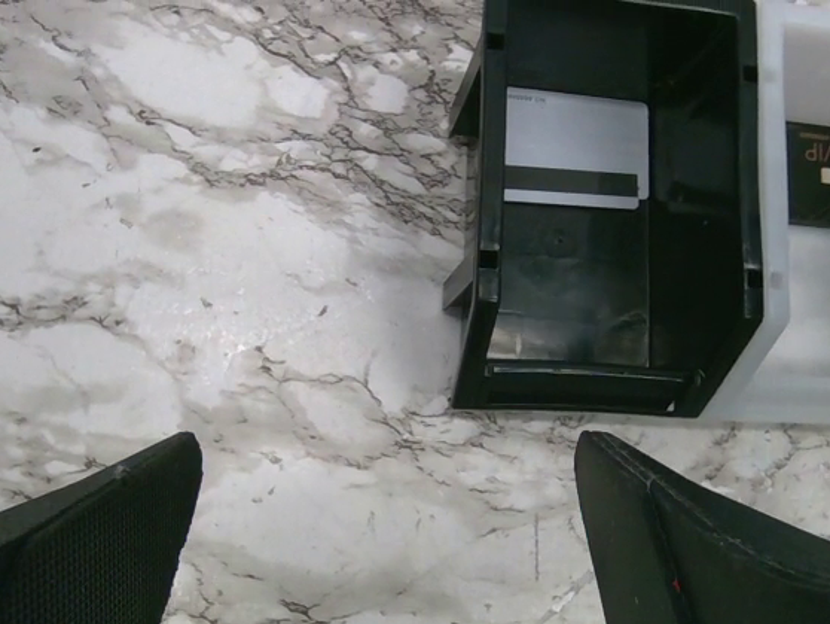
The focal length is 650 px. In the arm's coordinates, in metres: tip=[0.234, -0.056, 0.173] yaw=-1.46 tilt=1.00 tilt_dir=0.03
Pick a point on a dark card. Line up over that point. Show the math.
Dark card: at (818, 145)
Where the gripper would land: (357, 444)
Error right in the image ≈ 0.254 m
Error up in the image ≈ 0.163 m
Image right, in the arm's axes = (cos(yaw), sin(yaw)) = (cos(-1.46), sin(-1.46)) = (0.111, -0.994)
Image up, in the arm's axes = (-sin(yaw), cos(yaw)) = (0.994, 0.111)
Move = error right × image right + error up × image up = 0.254 × (0.111, -0.994) + 0.163 × (0.994, 0.111) = (0.190, -0.234) m
Goal = tip + move = (0.234, -0.056) + (0.190, -0.234) = (0.424, -0.290) m
Length of the move = √(0.190² + (-0.234)²) = 0.301 m
Lined up before the move (within 0.02 m)? 0.301 ≥ 0.02, so no
